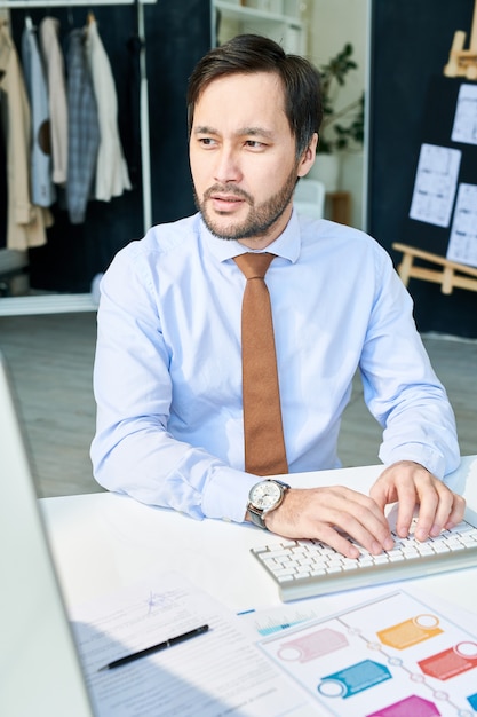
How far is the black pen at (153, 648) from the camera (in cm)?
75.0
